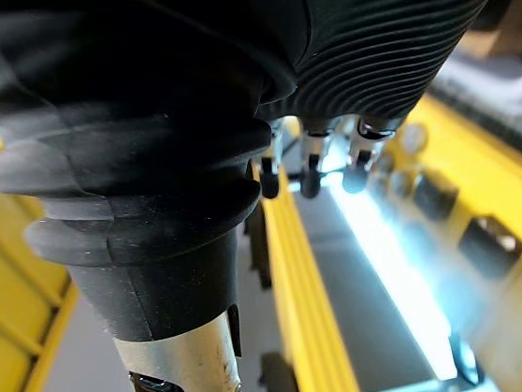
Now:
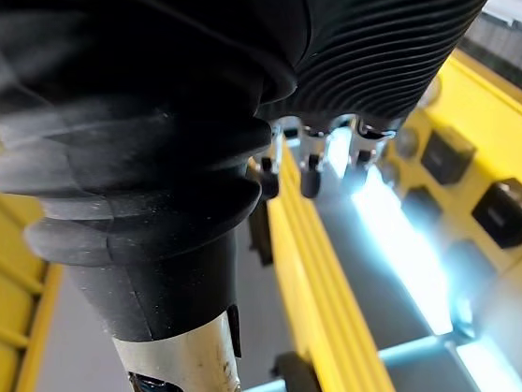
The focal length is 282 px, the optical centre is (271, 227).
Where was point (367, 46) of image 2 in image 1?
on the gripper
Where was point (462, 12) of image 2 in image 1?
on the gripper
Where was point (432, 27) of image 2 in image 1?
on the gripper
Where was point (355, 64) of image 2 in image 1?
on the gripper
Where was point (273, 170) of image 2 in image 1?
on the gripper
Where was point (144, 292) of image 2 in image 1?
on the gripper
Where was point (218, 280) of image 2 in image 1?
on the gripper
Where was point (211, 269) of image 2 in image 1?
on the gripper
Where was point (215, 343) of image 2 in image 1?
on the gripper
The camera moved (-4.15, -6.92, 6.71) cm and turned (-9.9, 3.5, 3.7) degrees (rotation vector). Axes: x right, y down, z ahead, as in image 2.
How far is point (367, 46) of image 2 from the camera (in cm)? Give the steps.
Match in image 1: it moves with the camera, so can't triangulate
Estimated depth ≈ 7.7 cm
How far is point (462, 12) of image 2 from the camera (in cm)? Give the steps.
Match in image 1: it moves with the camera, so can't triangulate
Estimated depth ≈ 7.2 cm
